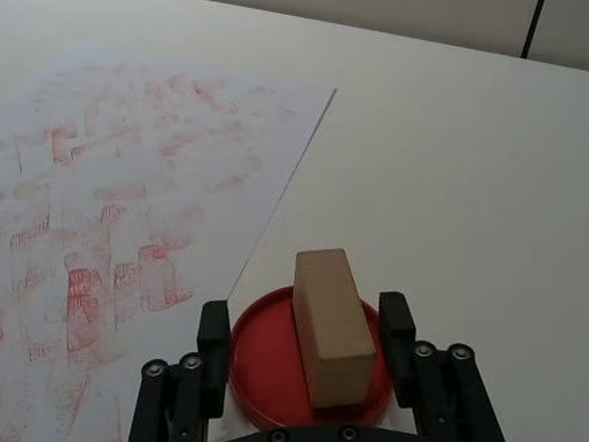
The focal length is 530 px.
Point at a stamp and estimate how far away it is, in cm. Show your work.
Position in the image: (335, 326)
Endpoints: (319, 249), (348, 405)
Span in the image = √((348 − 319)² + (405 − 249)²) = 159 px
Physical span ≈ 5.3 cm
Depth = focal length × physical span ÷ span in the image = 530 × 5.3 ÷ 159 = 17.7 cm
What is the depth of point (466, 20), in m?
0.451
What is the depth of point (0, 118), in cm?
32.7
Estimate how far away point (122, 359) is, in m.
0.197
